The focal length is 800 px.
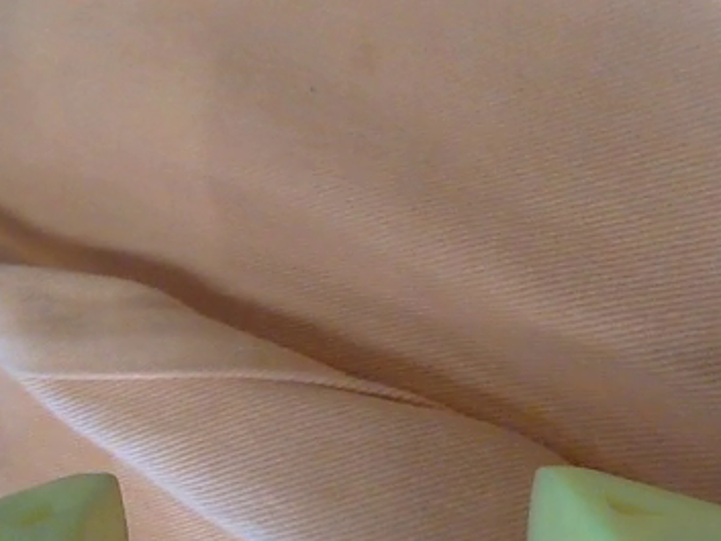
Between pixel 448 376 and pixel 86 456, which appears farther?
pixel 86 456

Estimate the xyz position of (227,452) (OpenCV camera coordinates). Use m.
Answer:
(-0.029, 0.039, 0.175)

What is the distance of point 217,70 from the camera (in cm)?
20.4

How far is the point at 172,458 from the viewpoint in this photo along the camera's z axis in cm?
18.0

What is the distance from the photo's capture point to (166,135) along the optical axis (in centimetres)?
21.3

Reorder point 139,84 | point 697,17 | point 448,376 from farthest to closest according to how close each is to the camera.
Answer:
point 139,84, point 448,376, point 697,17

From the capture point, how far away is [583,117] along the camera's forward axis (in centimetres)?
16.7

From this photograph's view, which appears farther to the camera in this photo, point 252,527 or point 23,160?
point 23,160

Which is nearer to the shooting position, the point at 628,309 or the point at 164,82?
the point at 628,309

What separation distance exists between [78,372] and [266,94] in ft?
0.269

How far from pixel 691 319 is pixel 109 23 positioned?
168 mm

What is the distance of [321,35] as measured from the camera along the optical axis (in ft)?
0.625

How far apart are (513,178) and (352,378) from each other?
0.056 m

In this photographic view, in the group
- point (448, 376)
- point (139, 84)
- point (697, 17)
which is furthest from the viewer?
point (139, 84)

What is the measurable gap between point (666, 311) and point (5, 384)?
19.4 cm

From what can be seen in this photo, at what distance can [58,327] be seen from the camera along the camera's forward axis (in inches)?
7.60

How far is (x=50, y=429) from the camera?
24.1 centimetres

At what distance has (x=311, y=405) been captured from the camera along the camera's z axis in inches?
6.87

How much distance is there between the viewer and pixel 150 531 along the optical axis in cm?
22.7

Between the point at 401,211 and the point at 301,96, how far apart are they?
39 mm

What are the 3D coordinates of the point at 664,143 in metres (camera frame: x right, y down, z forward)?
(0.061, -0.025, 0.161)

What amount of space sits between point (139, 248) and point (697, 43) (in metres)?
0.148

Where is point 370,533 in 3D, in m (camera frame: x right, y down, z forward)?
(0.002, 0.052, 0.162)
